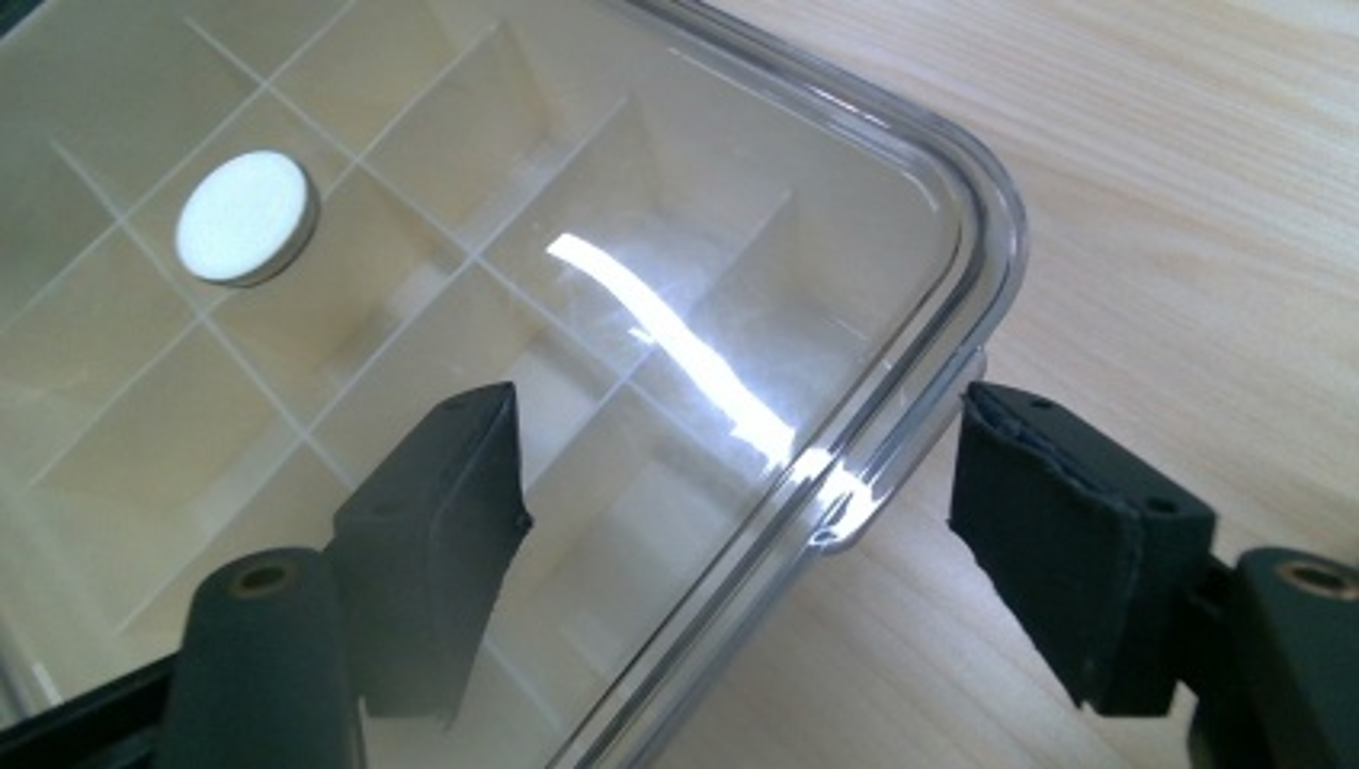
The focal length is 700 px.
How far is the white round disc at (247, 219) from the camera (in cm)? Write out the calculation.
Physical size: about 3.5 cm
Edges: (192, 275), (301, 166)
Apparent size = sqrt((301 - 192)^2 + (275 - 166)^2) = 154 px
Distance = focal length * physical size / apparent size = 700 * 3.5 / 154 = 15.9 cm
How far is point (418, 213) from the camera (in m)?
0.202
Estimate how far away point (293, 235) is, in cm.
15.7
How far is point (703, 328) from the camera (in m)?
0.187
